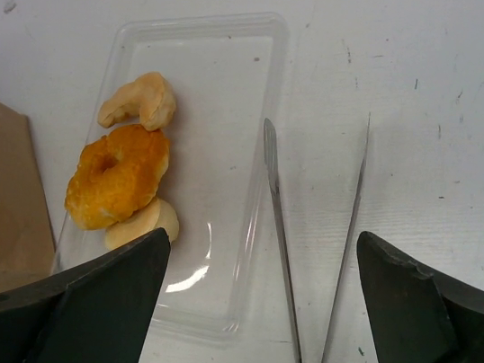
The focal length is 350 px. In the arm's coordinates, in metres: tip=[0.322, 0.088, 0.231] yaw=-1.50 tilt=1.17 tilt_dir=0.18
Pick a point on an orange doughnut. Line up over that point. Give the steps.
Orange doughnut: pixel (121, 168)
Going straight down, the gripper lands at: (328, 273)
Offset right in the picture ≈ -0.197 m
Offset up in the picture ≈ 0.103 m
Picture right, in the arm's axes = (cos(yaw), sin(yaw)) = (cos(-1.50), sin(-1.50)) = (0.071, -0.997)
Picture up, in the arm's axes = (-sin(yaw), cos(yaw)) = (0.997, 0.071)
Move = offset right · picture right + offset up · picture up = -0.197 · (0.071, -0.997) + 0.103 · (0.997, 0.071) = (0.089, 0.204) m
Goal = tip + move = (0.322, 0.088) + (0.089, 0.204) = (0.411, 0.292) m
Distance to move = √(0.089² + 0.204²) = 0.223 m
Lined up before moving (within 0.02 m)? 0.223 ≥ 0.02, so no
